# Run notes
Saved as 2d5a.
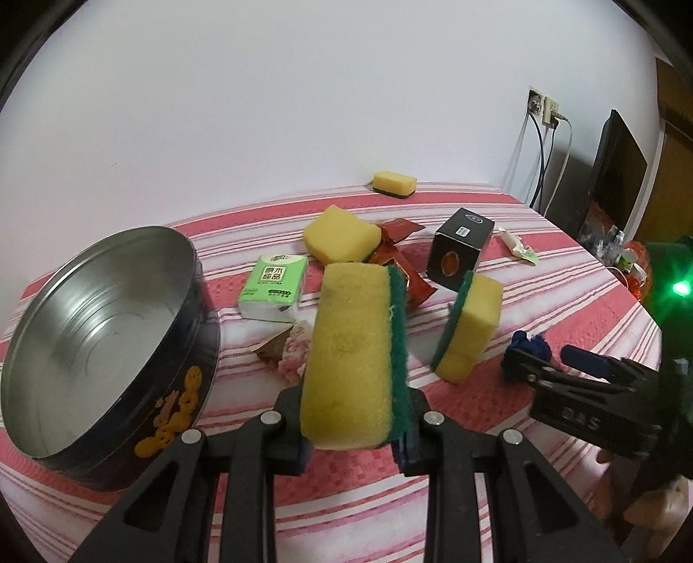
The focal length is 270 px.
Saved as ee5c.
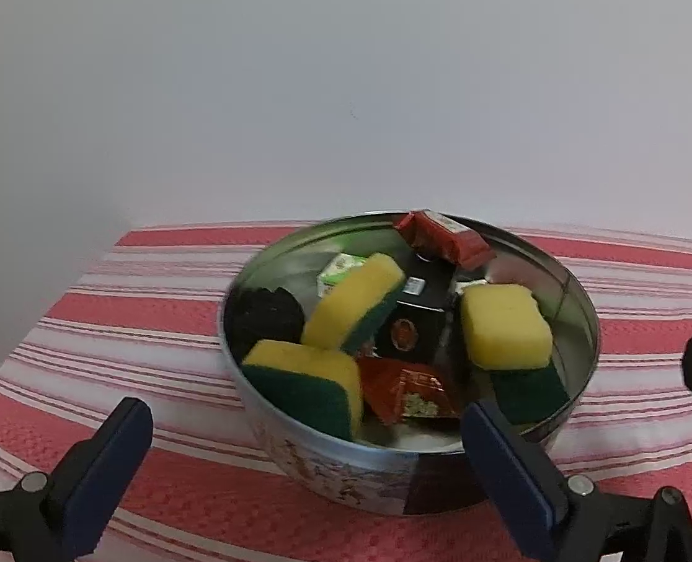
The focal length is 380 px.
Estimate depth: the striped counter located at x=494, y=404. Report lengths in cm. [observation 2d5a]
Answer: 16.5
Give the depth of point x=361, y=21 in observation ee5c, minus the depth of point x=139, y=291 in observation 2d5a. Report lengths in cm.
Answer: 11.9
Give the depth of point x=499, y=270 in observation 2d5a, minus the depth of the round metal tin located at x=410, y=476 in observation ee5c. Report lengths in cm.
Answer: 14.0
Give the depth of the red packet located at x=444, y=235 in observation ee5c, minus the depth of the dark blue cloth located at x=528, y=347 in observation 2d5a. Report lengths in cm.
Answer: 7.1
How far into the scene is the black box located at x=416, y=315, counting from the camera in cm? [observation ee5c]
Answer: 23.2
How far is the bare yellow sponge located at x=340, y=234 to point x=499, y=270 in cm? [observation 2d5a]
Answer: 19.4
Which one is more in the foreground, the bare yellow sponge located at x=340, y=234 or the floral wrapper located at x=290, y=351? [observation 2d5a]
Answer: floral wrapper
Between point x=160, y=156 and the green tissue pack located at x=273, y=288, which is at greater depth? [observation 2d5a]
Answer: point x=160, y=156
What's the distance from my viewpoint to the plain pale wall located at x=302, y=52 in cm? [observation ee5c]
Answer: 36.4
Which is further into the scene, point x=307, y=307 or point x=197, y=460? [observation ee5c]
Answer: point x=307, y=307
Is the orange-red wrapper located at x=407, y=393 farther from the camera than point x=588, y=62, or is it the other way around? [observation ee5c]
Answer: point x=588, y=62
